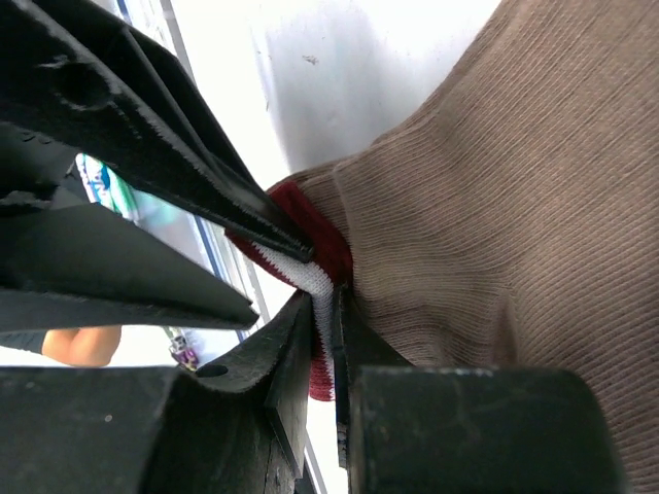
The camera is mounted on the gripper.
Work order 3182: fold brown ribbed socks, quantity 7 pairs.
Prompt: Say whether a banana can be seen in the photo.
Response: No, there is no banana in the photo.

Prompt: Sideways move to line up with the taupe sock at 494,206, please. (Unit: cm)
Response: Right 4.0 cm

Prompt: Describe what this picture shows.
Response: Black gripper fingers hold a brown ribbed fabric item with a dark red and white striped edge over a white surface, with part of a person's arm blurred in the background.

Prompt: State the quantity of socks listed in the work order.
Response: The work order lists 7 pairs of socks.

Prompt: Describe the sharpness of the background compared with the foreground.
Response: Background blurrier than the foreground

